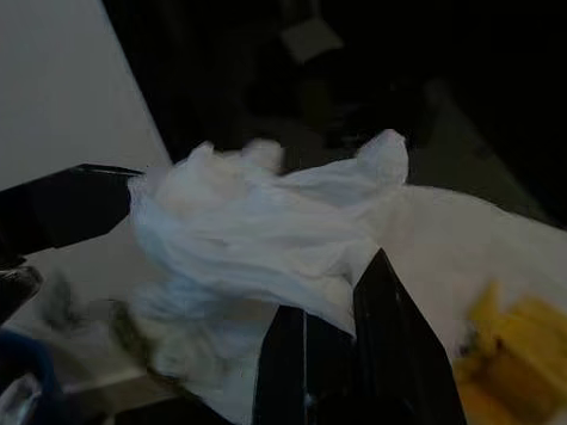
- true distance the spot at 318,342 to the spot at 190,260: 3 cm
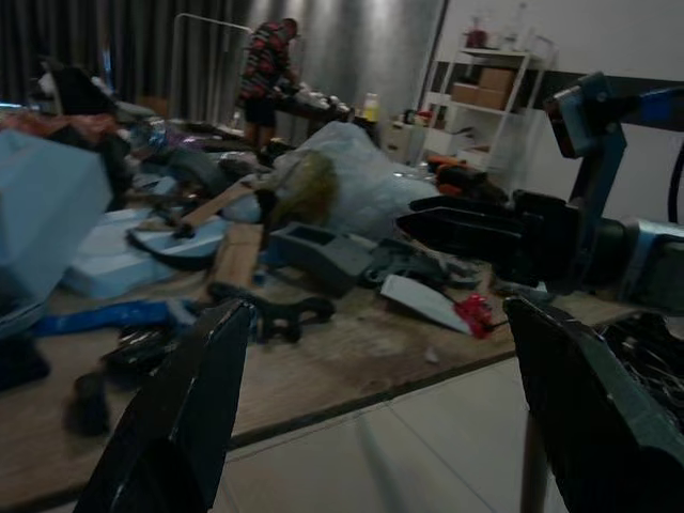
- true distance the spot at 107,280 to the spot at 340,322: 18 cm
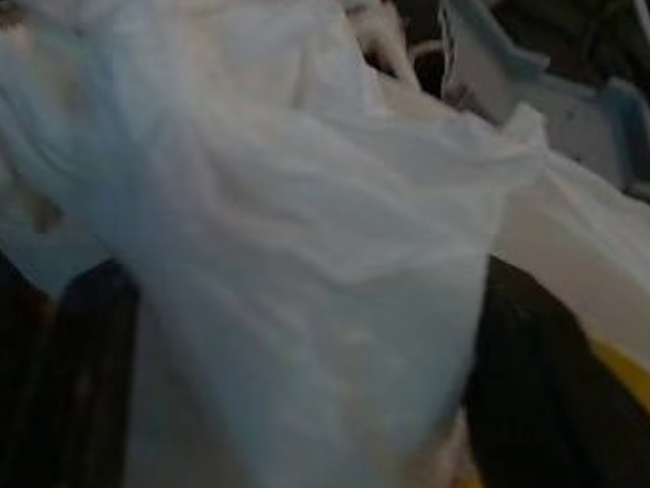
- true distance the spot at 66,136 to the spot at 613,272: 8 cm
